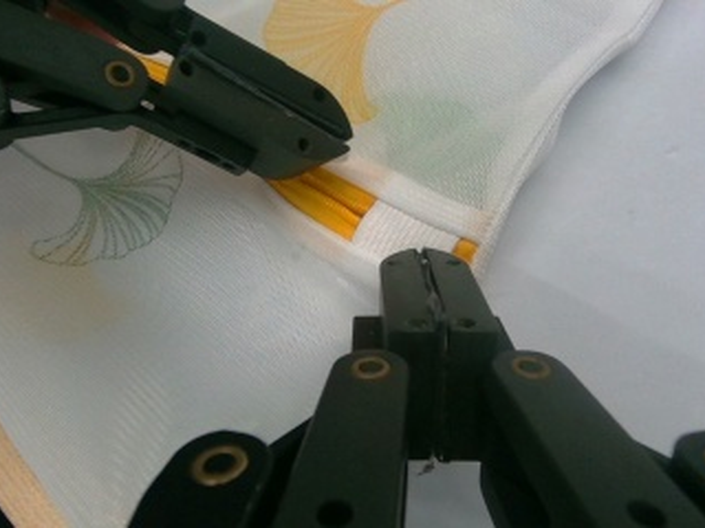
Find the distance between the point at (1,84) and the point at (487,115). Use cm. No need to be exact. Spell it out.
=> ten centimetres
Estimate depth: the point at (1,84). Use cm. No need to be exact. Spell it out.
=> eight centimetres
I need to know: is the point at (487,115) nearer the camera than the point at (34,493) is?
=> yep
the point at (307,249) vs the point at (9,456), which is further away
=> the point at (9,456)
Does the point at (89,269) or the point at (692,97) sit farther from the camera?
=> the point at (89,269)
